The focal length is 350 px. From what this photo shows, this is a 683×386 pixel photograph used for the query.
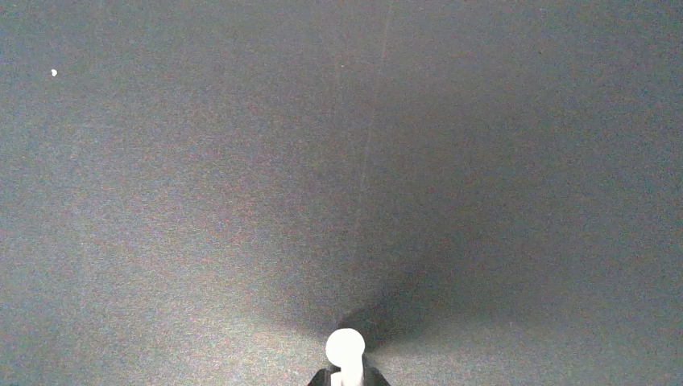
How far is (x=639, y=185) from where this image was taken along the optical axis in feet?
0.391

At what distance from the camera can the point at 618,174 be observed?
12.0cm

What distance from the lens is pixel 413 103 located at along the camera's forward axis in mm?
124

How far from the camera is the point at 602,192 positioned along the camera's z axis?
120mm

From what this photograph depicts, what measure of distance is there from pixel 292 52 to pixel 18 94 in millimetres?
106

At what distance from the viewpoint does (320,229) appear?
124 millimetres

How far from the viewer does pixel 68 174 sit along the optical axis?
130 millimetres

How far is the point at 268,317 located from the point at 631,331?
0.411ft

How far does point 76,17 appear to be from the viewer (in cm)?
13.1

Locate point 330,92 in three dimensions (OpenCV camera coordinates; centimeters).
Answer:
(-0.2, -3.6, 12.5)

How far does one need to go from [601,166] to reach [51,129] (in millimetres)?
201

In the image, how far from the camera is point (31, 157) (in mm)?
131

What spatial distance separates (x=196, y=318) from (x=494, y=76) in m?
0.137

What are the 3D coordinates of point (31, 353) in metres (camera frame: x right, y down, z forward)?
(-0.114, 0.059, 0.129)
